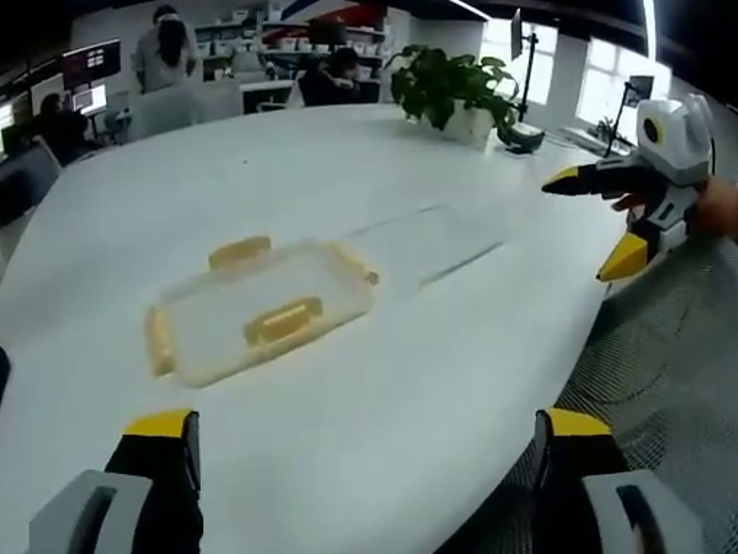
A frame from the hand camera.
(1) Has the surface at [568, 50] got more than 2000 millimeters of space between it and the camera? Write 1 for yes and 0 for no.
Solution: 1
(2) Give me the depth of the surface at [159, 354].
Solution: 193 millimeters.
(3) How far is it from the surface at [568, 50] over to the surface at [159, 354]?
Solution: 5906 millimeters.
(4) How far apart, point to point, are the surface at [257, 64] and the surface at [398, 69]?
Solution: 3277 millimeters.
